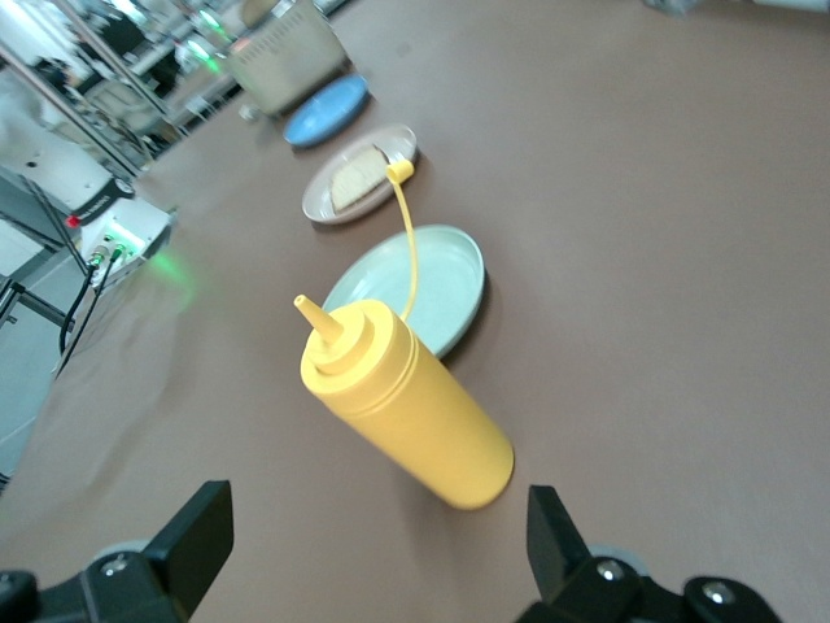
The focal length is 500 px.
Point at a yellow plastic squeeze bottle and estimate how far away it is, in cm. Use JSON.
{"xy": [367, 366], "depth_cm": 24.4}
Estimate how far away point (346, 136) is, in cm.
91.5
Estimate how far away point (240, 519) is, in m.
0.46
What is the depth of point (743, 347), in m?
0.32
